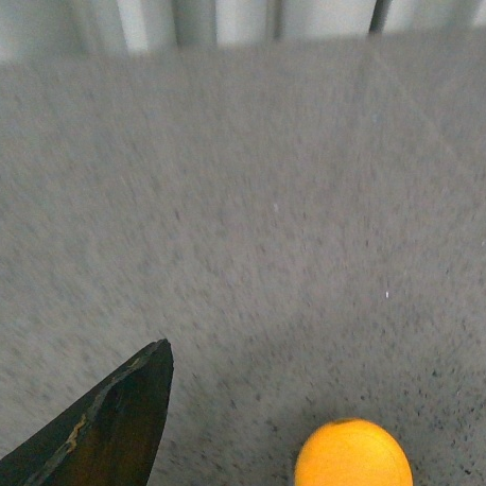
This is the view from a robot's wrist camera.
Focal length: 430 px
Would you say the yellow cap is less than 2 cm from the gripper's fingertips? Yes or no? No
